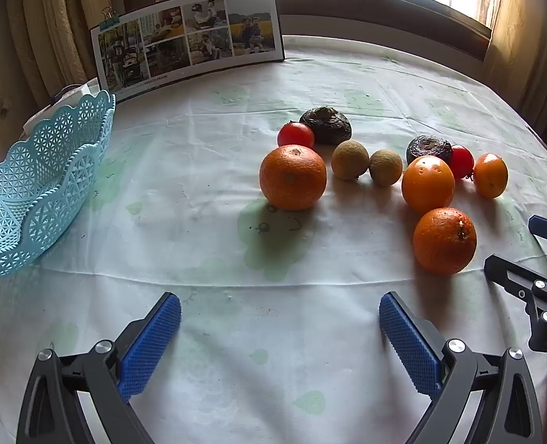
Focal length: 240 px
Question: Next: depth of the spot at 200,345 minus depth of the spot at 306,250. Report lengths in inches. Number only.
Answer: -1.2

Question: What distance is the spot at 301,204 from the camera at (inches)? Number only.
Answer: 5.2

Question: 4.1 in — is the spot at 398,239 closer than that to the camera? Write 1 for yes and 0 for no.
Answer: 0

